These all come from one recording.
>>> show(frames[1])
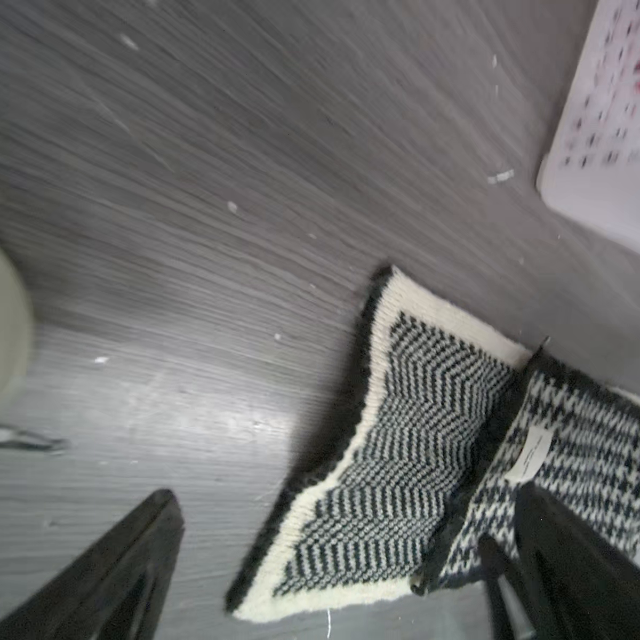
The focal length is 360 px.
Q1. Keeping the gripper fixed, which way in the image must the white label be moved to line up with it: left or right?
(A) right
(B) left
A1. B

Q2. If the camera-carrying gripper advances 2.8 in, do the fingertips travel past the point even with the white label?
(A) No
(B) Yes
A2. A

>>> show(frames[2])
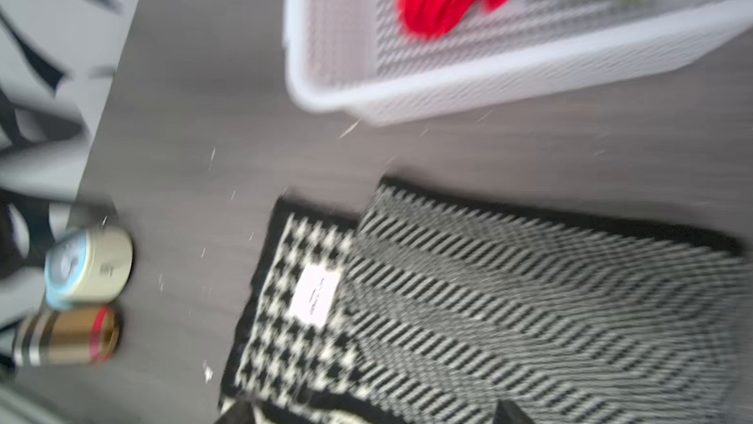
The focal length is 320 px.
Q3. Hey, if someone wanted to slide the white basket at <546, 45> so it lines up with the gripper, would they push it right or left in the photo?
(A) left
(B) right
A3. A

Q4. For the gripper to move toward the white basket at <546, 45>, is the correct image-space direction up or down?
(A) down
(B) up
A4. B

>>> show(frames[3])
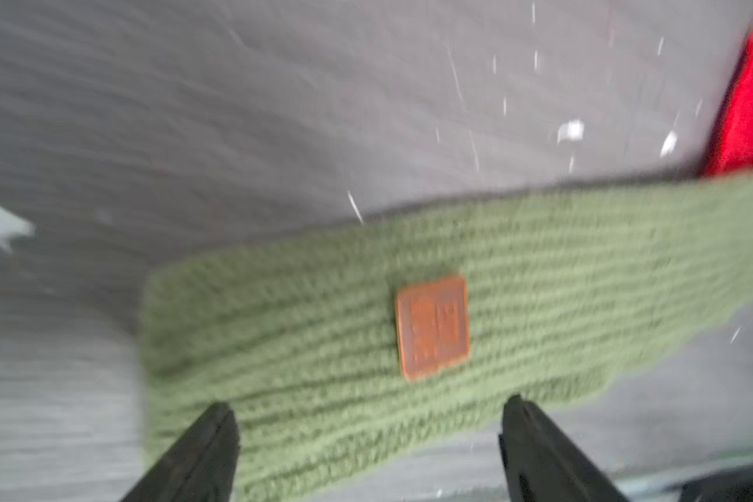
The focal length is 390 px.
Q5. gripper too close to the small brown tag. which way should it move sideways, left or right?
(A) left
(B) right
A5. A

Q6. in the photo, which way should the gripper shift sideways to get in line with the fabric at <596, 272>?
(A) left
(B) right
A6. B

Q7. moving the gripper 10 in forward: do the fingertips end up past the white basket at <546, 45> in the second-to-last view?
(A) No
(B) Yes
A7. B

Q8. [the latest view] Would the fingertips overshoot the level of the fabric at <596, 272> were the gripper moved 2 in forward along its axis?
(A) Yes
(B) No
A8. B

